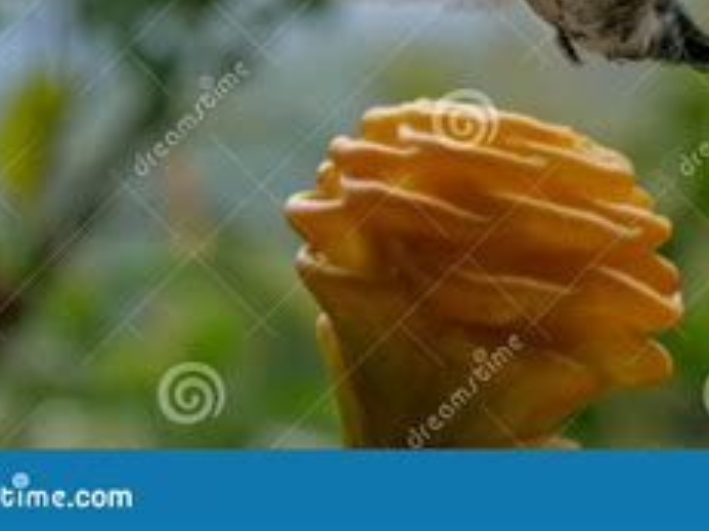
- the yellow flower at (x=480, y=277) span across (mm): 68
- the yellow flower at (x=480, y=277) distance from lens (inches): 22.8
